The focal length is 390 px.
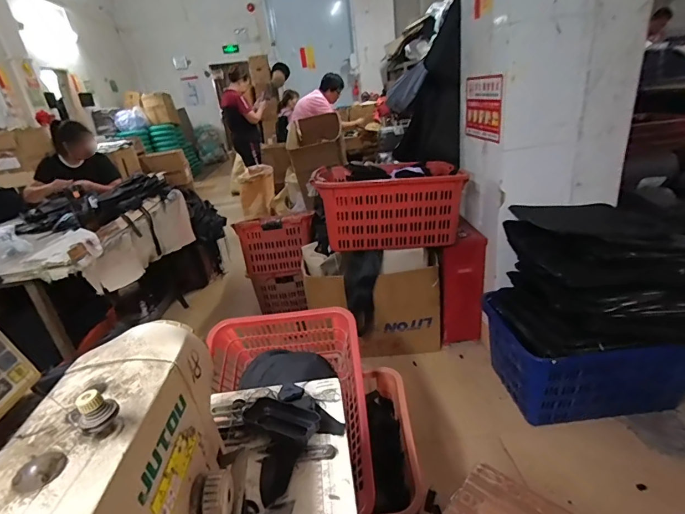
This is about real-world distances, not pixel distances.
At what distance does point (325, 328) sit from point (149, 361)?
68.5 centimetres

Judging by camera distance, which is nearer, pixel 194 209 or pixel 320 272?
pixel 320 272

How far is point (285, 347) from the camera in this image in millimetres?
1036

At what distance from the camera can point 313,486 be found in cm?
45.9

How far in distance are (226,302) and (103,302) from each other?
0.765 m

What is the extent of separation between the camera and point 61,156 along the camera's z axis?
2.209m

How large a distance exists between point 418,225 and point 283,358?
768 millimetres

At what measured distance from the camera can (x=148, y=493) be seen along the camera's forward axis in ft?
0.854

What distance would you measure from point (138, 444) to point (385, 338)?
4.913 ft

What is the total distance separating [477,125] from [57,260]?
157.1cm

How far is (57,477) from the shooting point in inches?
8.98

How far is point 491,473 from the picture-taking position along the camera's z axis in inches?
28.17

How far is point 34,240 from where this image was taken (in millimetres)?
1611

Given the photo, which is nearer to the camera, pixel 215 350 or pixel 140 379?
pixel 140 379

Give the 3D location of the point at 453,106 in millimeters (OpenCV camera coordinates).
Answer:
(471, -637, 1664)

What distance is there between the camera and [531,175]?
4.584ft

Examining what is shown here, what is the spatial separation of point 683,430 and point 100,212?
7.611 feet

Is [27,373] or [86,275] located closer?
[27,373]

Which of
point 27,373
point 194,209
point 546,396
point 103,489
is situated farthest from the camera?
point 194,209

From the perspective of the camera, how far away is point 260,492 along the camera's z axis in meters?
0.454

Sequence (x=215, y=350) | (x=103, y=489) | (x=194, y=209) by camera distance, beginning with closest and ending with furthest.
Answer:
1. (x=103, y=489)
2. (x=215, y=350)
3. (x=194, y=209)

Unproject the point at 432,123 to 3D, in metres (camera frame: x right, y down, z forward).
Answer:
(0.386, -0.568, 1.678)

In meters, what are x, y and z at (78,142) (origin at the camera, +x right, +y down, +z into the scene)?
(-1.451, -0.627, 2.138)
